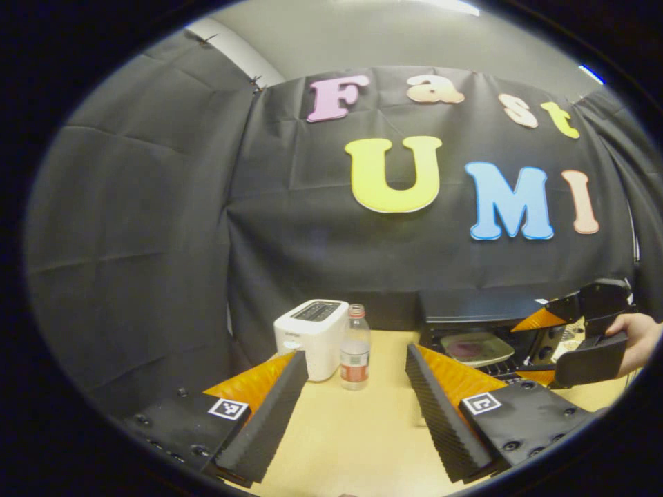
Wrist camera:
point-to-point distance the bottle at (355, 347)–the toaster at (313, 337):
9.4 cm
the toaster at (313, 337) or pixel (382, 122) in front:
the toaster at (313, 337)
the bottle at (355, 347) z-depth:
40.4 cm
